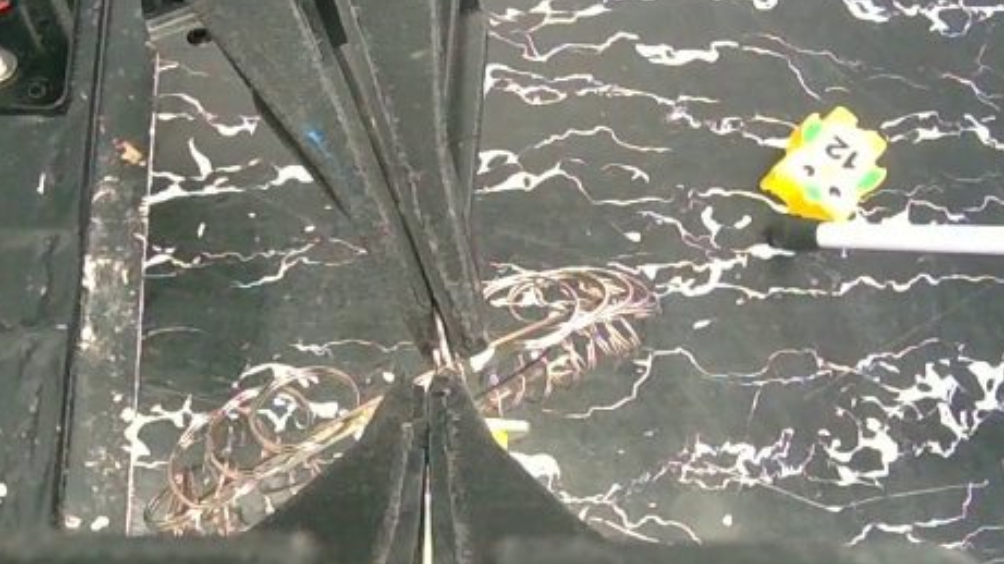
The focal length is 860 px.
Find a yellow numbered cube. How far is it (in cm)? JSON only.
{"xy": [826, 173], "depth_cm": 48.3}
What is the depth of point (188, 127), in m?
0.447
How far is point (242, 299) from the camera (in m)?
0.422
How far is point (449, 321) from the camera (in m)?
0.154
